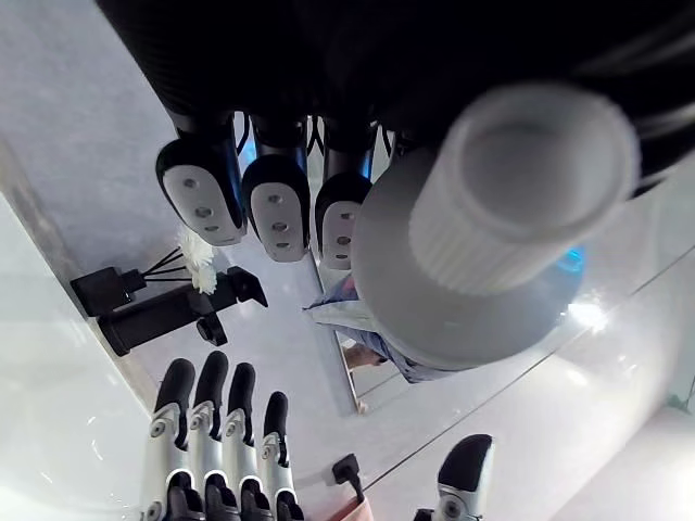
1. How far off is point (79, 216) from whoever took this picture? Give it in cm.
36.1
2. What's the z-distance of point (545, 268) from the camera? Give it in cm.
6.0
3. What distance separates the white cap seen at (521, 179) from the camera? Give it in cm.
4.6
4. the depth at point (340, 367)? Give it in cm.
60.3
5. Let me know the depth of point (651, 479). Give it in cm.
107.5
6. Give the 3D distance separating point (651, 479) and the white cap seen at (521, 179). Give it in cm.
159.0
